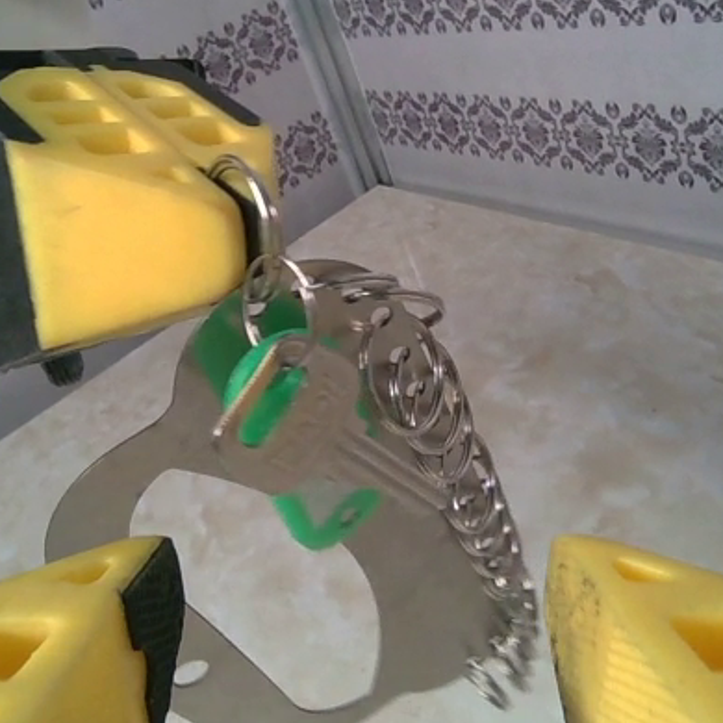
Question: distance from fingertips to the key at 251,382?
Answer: 1.4 in

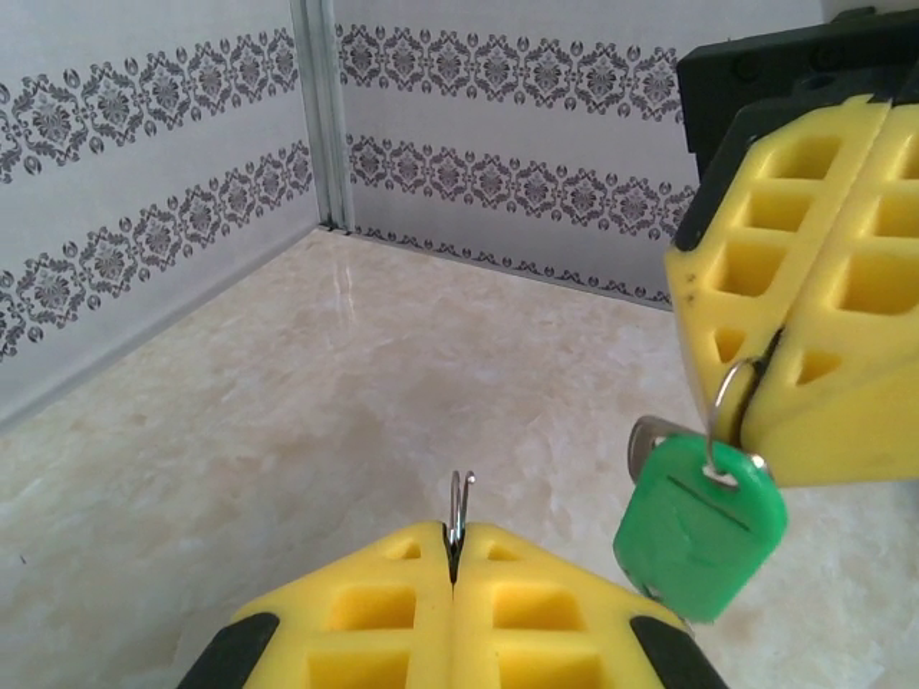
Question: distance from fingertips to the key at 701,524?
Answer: 1.6 in

